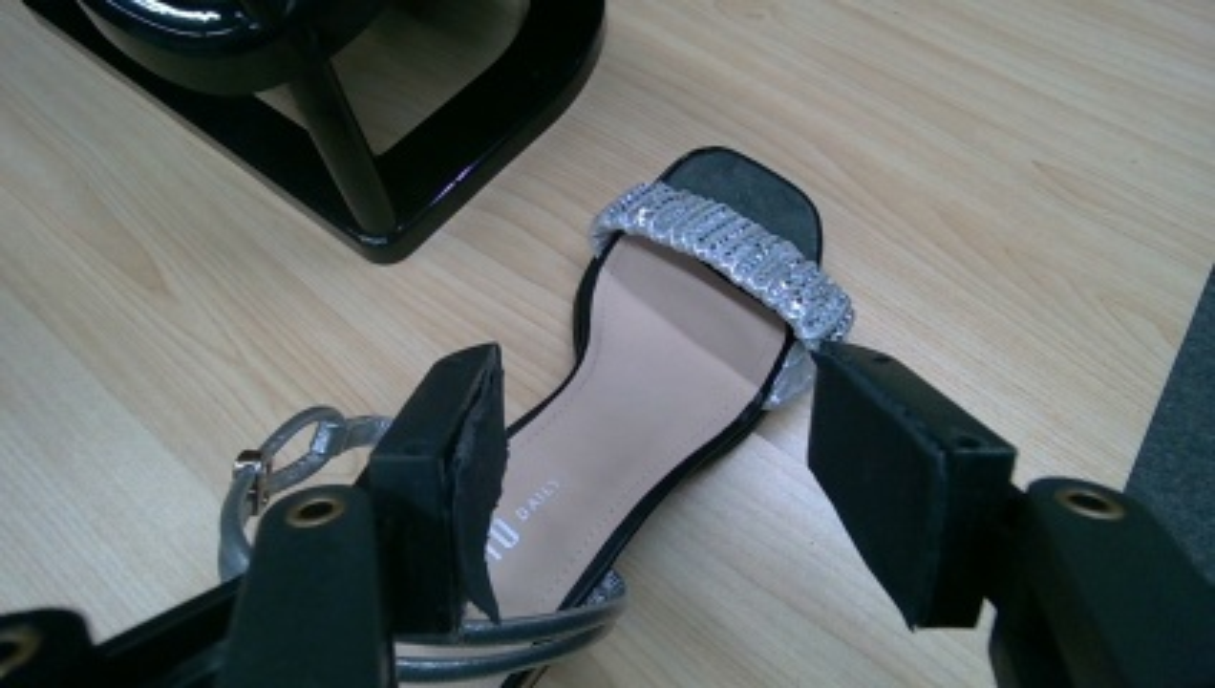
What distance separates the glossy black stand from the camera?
Roughly 0.241m from the viewpoint.
